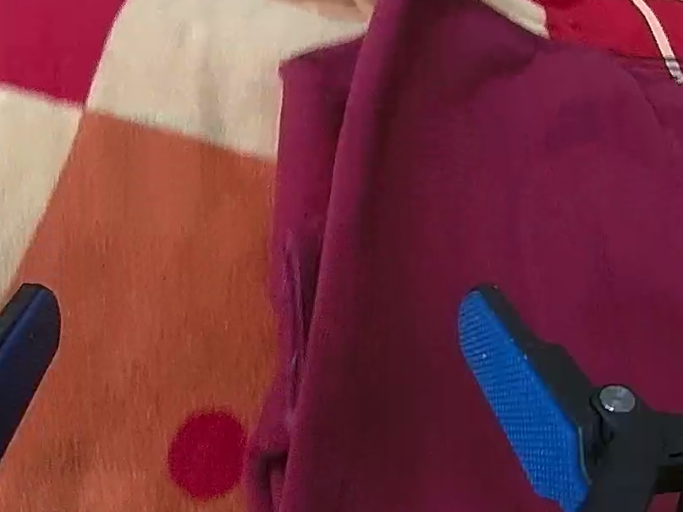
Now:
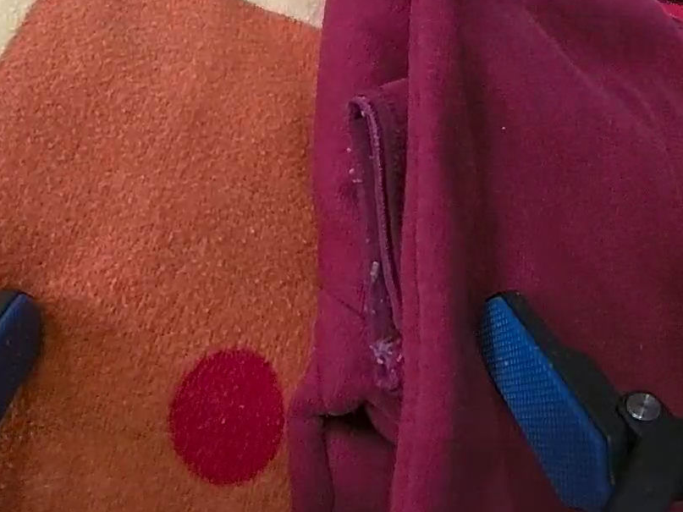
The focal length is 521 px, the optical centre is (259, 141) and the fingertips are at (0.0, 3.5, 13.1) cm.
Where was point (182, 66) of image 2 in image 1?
[174, 209]
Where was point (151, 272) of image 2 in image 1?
[154, 358]
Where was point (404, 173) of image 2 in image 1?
[316, 284]
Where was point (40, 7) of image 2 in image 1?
[68, 170]
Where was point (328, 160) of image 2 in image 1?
[277, 277]
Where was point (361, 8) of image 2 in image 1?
[302, 157]
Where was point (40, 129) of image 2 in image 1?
[75, 266]
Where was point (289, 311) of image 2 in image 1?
[254, 382]
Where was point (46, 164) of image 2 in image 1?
[81, 289]
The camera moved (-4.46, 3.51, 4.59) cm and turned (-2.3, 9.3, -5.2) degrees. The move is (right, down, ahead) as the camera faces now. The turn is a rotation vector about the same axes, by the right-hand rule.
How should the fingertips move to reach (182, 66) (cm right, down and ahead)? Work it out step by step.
Same point in image 1: (174, 209)
Lens distortion: small
Corrected for the turn = (174, 209) rotated by (2.3, -9.3, 5.2) degrees = (79, 178)
Parallax in y = 178 - 66 = 112 px
Pixels from centre = 178 - 141 = 37 px
Depth = (focal length * move down - pixels from centre * move ahead) / parallax = (521 * 3.51 - 37 * 4.59) / 112 = (1828.71 - 169.83) / 112 = 1658.88 / 112 = 14.8 cm
Right of the camera = (x - centre x) * depth / focal length = (182 - 259) * 14.8 / 521 = -2.2 cm
Down from the camera = (y - centre y) * depth / focal length = (66 - 141) * 14.8 / 521 = -2.1 cm
From the fingertips = (right, down, depth) - fingertips = (-2.2, -2.1, 14.8) - (0.0, 3.5, 13.1) = (-2.2, -5.6, 1.7) cm
Is that point where the fingertips would close? no
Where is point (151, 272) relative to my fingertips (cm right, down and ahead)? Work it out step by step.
Same point in image 1: (154, 358)
Lens distortion: too large to triangulate
Estimated depth ~ 11.5 cm
Right of the camera ~ -2.5 cm
Down from the camera ~ 3.0 cm
From the fingertips = (right, down, depth) - fingertips = (-2.5, 3.0, 11.5) - (0.0, 3.5, 13.1) = (-2.5, -0.5, -1.6) cm
Is that point where the fingertips would close? maybe
